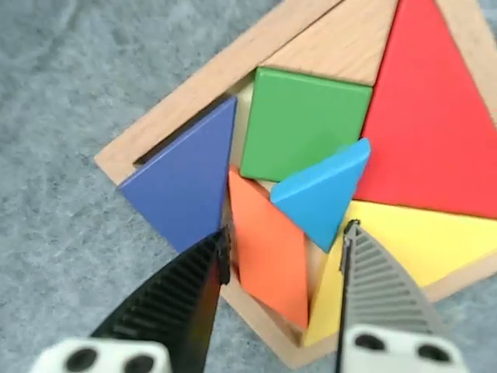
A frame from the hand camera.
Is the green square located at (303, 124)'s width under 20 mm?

no

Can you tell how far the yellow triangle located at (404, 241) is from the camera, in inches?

I'd say 4.8 in.

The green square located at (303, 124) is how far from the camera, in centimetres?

Estimated at 10.8 cm.

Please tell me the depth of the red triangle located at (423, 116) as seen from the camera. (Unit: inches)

It's about 4.2 in away.

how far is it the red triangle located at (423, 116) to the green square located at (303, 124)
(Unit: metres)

Close to 0.036 m.

